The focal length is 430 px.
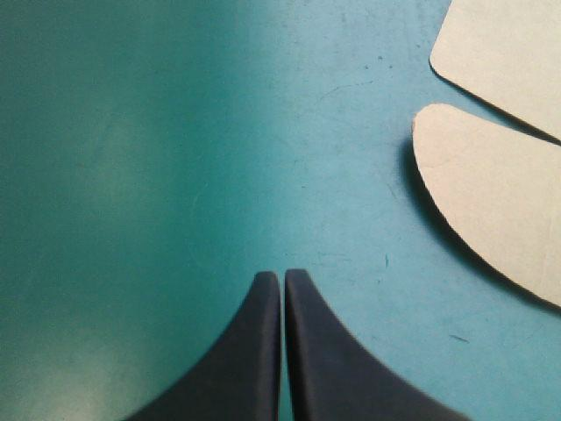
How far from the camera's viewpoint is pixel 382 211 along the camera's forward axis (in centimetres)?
25.3

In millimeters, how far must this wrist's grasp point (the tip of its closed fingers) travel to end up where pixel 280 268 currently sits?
119

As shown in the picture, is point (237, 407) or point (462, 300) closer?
point (237, 407)

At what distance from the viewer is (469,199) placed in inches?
10.00

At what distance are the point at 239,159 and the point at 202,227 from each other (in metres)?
0.050

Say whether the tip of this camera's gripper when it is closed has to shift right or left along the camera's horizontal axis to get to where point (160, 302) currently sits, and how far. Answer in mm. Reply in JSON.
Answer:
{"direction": "left", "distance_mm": 63}

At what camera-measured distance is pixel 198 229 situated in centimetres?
24.9

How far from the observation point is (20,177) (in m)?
0.265

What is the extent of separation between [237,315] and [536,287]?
8.01 inches

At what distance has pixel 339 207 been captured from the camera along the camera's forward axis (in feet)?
0.834

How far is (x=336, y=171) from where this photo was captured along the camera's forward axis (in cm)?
26.5

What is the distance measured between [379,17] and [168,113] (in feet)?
0.560

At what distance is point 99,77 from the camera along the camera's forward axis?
11.81 inches

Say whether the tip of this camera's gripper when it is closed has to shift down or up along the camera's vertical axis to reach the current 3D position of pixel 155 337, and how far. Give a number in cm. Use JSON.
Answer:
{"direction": "down", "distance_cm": 4.4}

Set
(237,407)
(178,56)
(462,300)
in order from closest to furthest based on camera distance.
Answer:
(237,407) < (462,300) < (178,56)

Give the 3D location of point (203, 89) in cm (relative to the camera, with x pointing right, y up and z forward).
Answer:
(-5.0, 6.7, 29.4)

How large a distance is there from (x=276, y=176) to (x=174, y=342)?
108 mm

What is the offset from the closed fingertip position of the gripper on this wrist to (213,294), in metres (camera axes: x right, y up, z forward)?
(-0.036, -0.025, 0.112)

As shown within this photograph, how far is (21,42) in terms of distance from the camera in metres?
0.315

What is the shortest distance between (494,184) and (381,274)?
9.0 cm

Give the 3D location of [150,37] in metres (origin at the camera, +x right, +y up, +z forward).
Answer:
(-0.092, 0.110, 0.316)

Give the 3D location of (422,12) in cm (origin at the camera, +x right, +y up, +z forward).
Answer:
(10.8, 13.1, 32.4)

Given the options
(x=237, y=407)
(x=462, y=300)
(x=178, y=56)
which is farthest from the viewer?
(x=178, y=56)

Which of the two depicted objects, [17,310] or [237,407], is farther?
[17,310]

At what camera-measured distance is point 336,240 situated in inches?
9.64

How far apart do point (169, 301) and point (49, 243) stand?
0.257 ft
